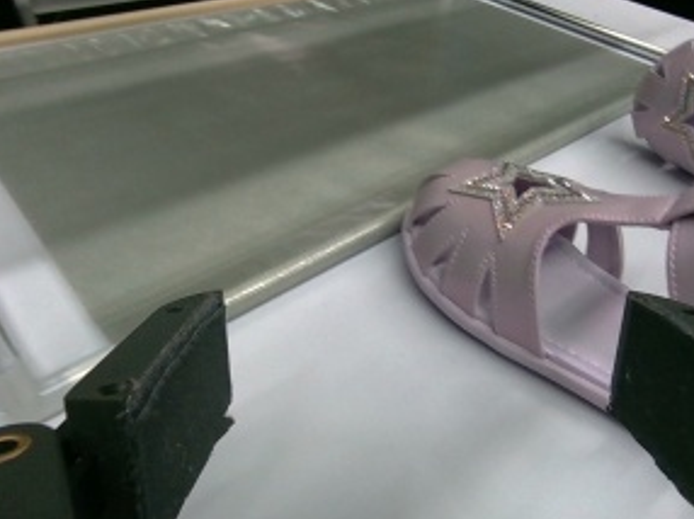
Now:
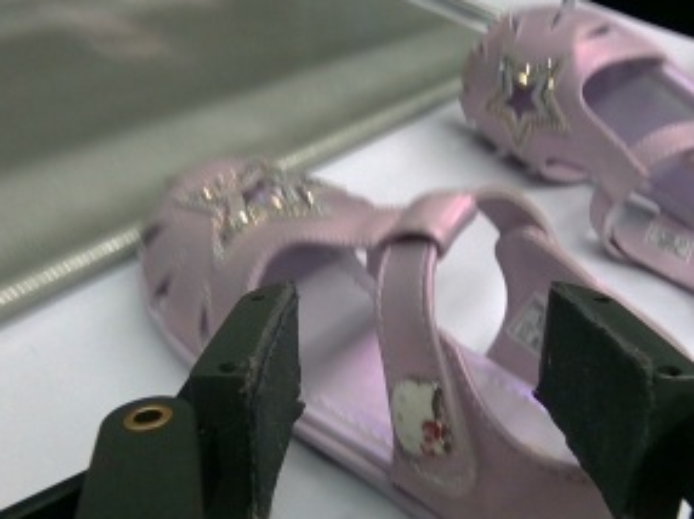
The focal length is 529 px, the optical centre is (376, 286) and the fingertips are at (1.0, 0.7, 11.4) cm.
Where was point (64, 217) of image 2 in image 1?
[321, 203]
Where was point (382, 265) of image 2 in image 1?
[671, 236]
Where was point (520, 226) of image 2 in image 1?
out of view
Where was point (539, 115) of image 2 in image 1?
out of view
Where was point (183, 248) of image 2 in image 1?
[463, 225]
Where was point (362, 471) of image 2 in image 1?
[606, 409]
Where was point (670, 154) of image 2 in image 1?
out of view
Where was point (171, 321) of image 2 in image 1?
[443, 285]
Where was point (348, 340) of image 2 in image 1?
[588, 308]
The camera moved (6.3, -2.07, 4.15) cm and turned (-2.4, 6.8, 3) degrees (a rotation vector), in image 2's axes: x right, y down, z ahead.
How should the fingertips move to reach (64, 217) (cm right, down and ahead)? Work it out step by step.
In image 1: (321, 203)
Lens distortion: small
Without the rotation = (321, 203) rotated by (2.4, -6.8, -3) degrees = (251, 183)
Shift in x = 251 - 64 = 187 px
Pixels from centre = 251 - 376 = -125 px
Depth = (focal length × move right - pixels from centre × move ahead) / shift = (529 × 6.3 - (-125) × 4.15) / 187 = (3332.7 - (-518.75)) / 187 = 3851.45 / 187 = 20.6 cm
Right of the camera ≈ -12.3 cm
Down from the camera ≈ -2.7 cm
Offset = (right, down, depth) - fingertips = (-12.3, -2.7, 20.6) - (1.0, 0.7, 11.4) = (-13.3, -3.4, 9.2) cm
Would the fingertips close on that exact spot? no
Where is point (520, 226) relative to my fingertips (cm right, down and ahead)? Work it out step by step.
In image 1: out of view, so can't triangulate
Depth by eye ≈ 12.9 cm
Right of the camera = (x - centre x) × depth / focal length = (520 - 376) × 12.9 / 529 = 3.5 cm
Down from the camera = (y - centre y) × depth / focal length = (226 - 286) × 12.9 / 529 = -1.5 cm
Offset = (right, down, depth) - fingertips = (3.5, -1.5, 12.9) - (1.0, 0.7, 11.4) = (2.5, -2.2, 1.5) cm
Would the fingertips close on that exact spot? no
